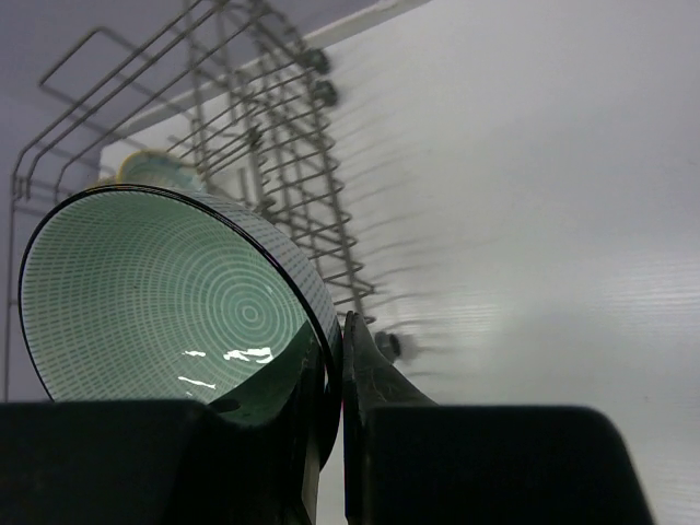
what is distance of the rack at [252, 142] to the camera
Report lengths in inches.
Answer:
22.5 inches
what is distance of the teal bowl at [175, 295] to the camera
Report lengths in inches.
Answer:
6.8 inches
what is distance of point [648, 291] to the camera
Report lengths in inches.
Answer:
14.2 inches
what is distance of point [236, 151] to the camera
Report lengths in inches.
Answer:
23.1 inches
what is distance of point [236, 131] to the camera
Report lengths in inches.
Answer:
23.7 inches
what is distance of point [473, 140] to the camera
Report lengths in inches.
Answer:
18.0 inches
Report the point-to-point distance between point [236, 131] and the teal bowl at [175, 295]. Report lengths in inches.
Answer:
19.0 inches
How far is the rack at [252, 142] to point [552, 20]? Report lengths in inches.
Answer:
14.7 inches
